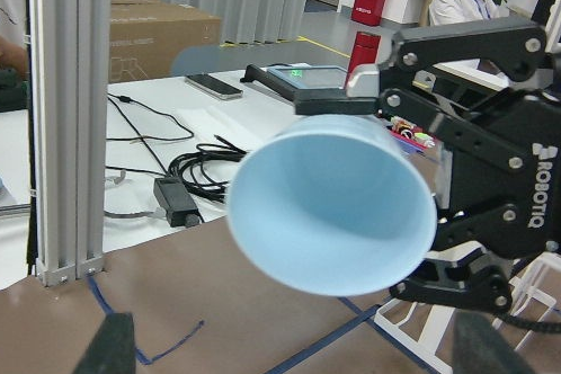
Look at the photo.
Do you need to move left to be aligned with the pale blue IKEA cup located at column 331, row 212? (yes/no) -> no
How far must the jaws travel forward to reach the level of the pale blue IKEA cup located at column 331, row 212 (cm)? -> Something like 13.0 centimeters.
